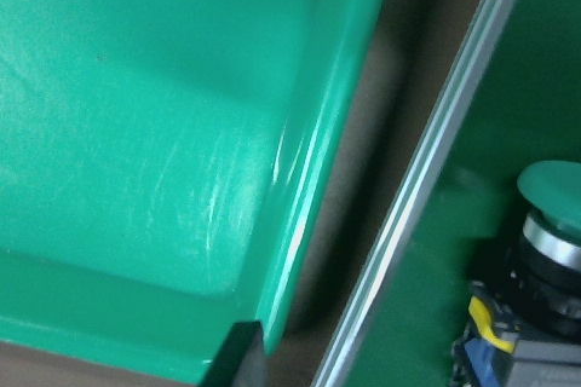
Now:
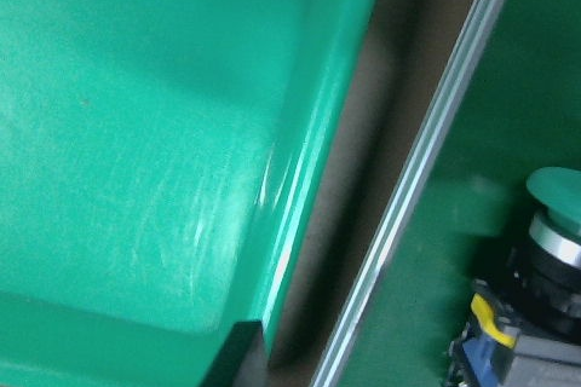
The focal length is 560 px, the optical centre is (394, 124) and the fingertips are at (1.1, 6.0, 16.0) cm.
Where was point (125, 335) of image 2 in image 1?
[140, 296]
